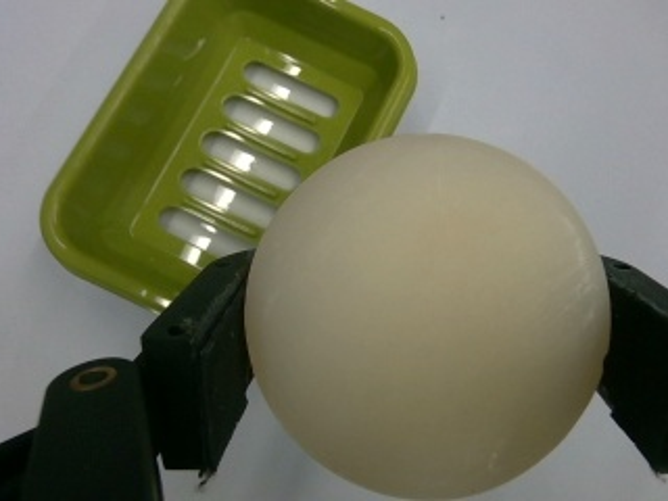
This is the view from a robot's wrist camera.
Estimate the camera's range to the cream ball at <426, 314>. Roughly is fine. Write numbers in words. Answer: seven centimetres
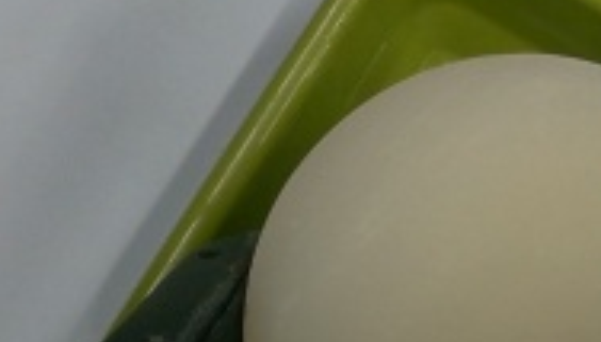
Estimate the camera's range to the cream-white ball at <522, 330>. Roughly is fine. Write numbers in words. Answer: seven centimetres
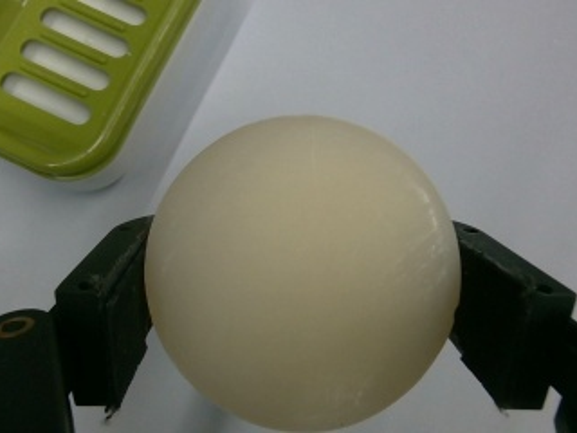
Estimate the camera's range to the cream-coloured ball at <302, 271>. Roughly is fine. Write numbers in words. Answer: seven centimetres
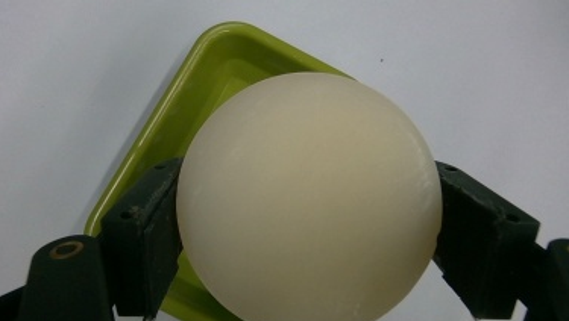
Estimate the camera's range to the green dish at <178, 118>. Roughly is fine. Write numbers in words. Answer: fifteen centimetres
